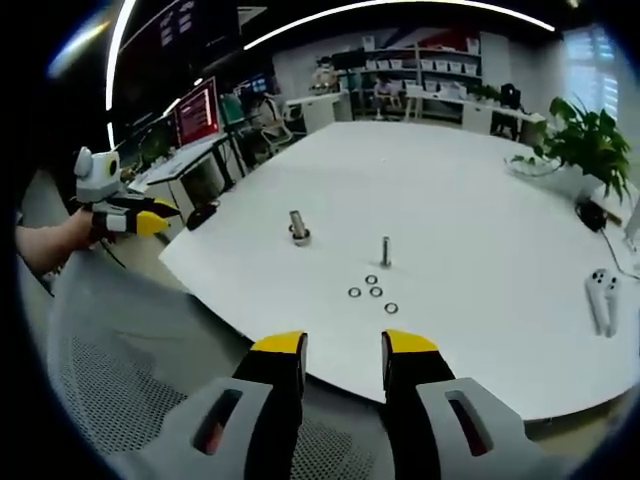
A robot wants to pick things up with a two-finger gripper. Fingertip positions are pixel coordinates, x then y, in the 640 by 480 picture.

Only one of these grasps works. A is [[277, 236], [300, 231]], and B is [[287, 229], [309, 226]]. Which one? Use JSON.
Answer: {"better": "B", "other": "slips"}

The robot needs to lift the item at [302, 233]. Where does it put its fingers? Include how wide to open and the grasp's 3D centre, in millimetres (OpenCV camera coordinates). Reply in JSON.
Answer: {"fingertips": [[289, 232], [309, 222]], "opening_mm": 42, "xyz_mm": [-69, -23, 384]}

